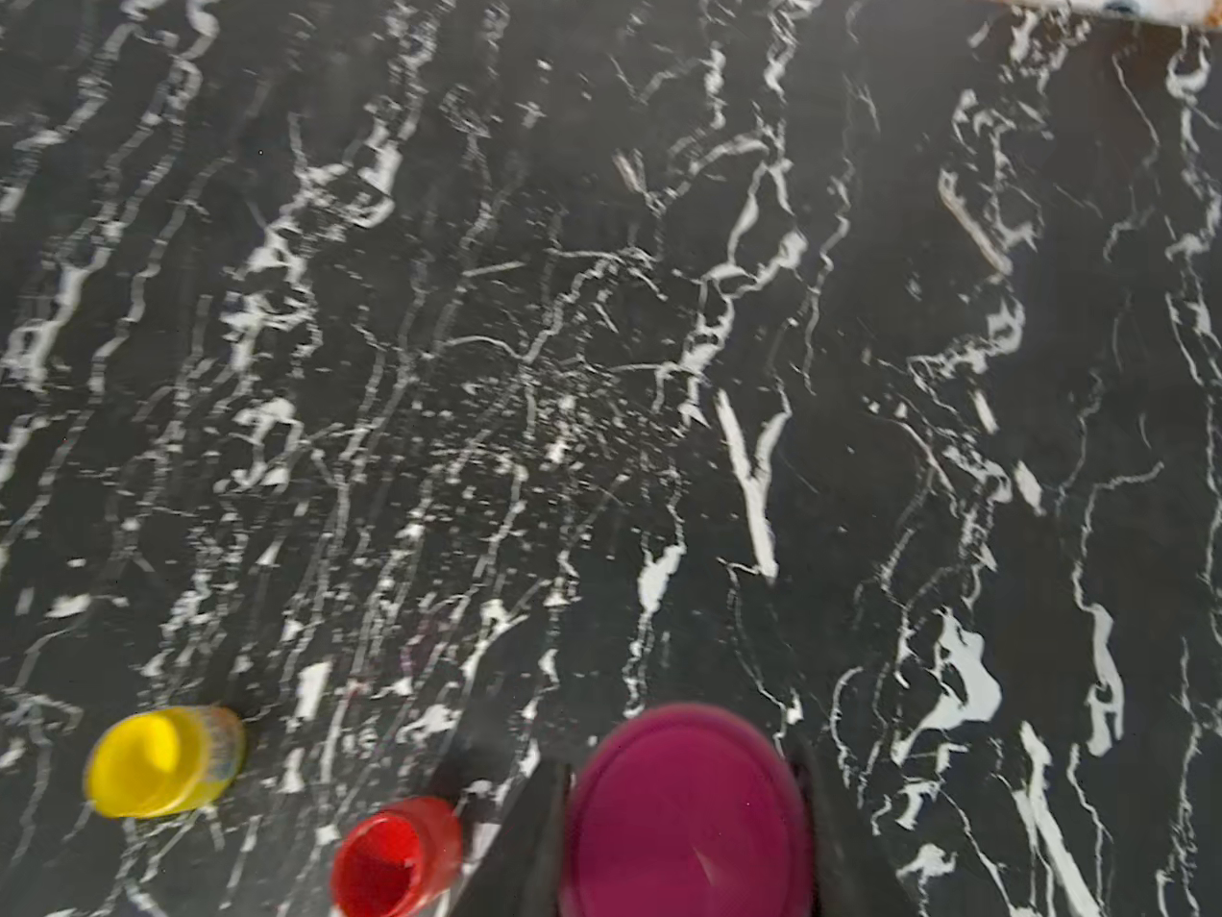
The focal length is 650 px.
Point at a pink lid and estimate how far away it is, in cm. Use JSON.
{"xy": [690, 867], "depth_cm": 7.8}
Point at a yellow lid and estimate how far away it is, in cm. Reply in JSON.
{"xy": [145, 759], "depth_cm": 21.8}
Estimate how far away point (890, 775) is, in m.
0.238
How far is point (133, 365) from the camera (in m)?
0.301
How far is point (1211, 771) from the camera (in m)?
0.237
